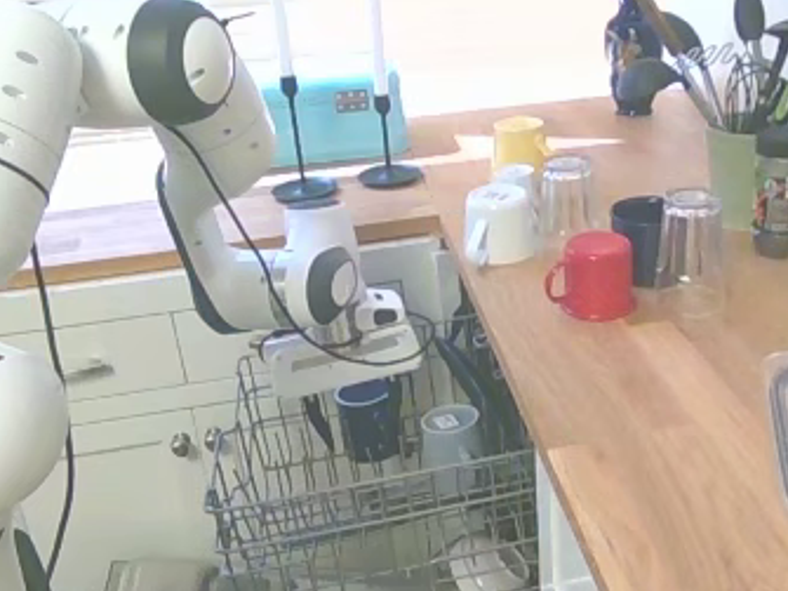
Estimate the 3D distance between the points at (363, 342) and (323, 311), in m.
0.161
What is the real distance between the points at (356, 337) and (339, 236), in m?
0.145
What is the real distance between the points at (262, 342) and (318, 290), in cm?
18.7
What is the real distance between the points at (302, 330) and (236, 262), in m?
0.161
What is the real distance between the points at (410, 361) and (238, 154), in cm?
44.2
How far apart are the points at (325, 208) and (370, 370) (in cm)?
23.7
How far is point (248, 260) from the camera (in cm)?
107.1
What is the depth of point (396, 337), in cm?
121.9
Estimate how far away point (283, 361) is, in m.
1.186
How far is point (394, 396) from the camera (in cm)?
125.0
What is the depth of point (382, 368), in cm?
122.4
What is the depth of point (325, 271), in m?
1.054
